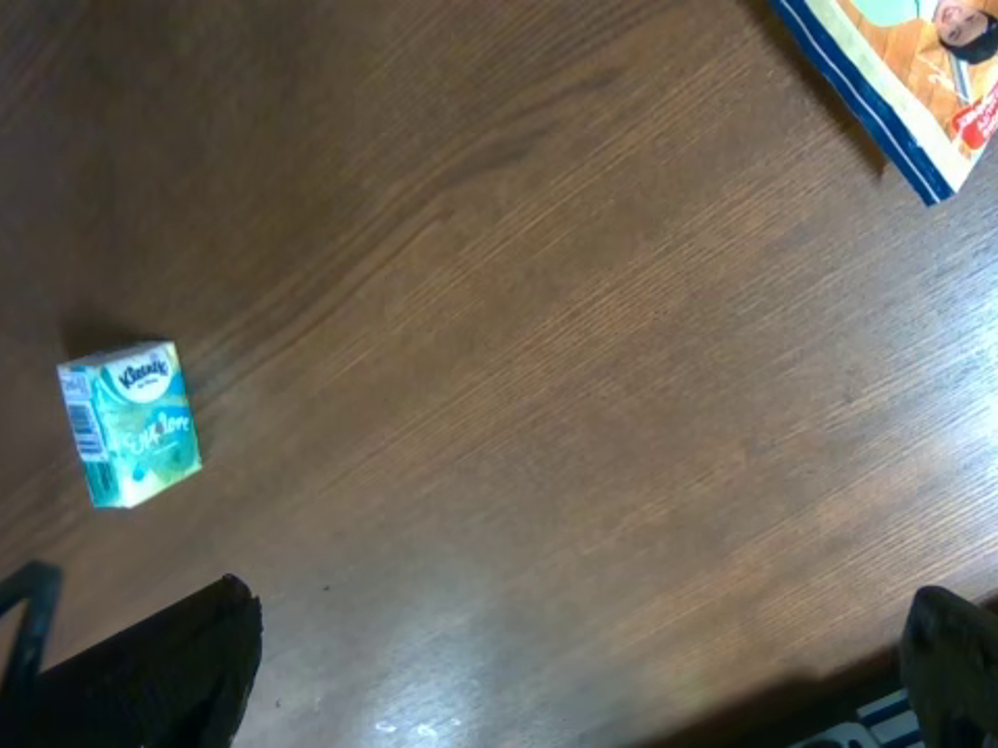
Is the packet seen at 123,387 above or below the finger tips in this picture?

above

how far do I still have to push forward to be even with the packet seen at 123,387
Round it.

around 22 cm

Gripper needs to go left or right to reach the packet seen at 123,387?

left

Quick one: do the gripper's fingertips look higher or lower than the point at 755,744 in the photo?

higher

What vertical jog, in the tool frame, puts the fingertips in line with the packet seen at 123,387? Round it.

down by 7 cm

